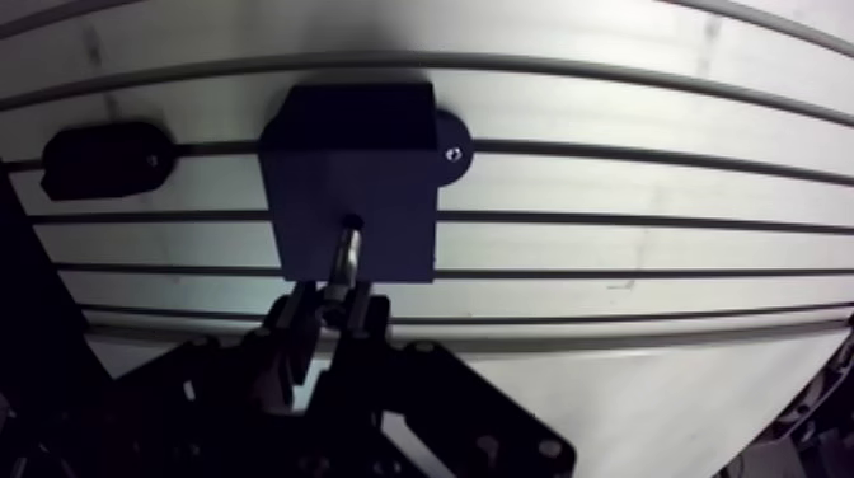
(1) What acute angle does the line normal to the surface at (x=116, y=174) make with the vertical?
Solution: 15°
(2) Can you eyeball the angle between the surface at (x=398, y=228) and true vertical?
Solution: 89°
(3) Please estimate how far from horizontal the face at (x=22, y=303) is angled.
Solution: 85°
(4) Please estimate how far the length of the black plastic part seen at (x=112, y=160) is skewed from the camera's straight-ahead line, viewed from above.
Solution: 86°
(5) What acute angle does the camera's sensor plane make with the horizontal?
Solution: 40°
